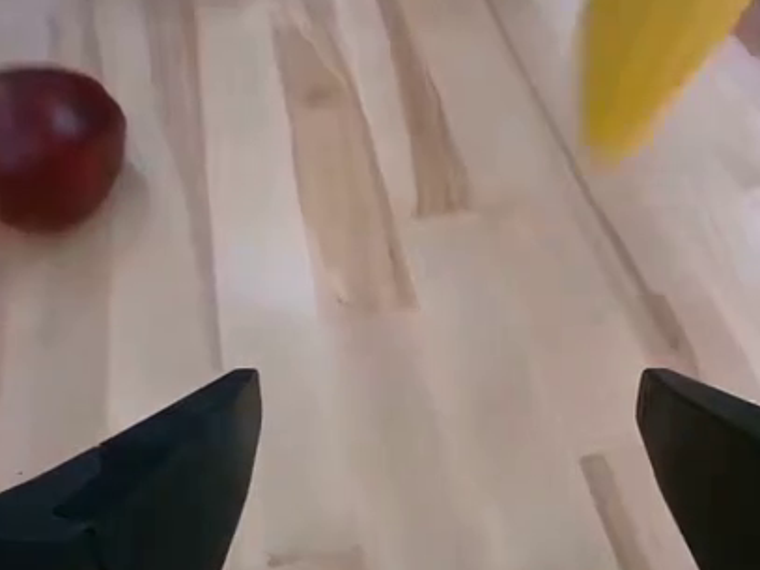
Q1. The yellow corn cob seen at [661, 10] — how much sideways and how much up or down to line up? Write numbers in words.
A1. Right five centimetres and up seven centimetres.

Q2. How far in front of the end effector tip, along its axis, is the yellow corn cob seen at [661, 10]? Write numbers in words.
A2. Six centimetres.

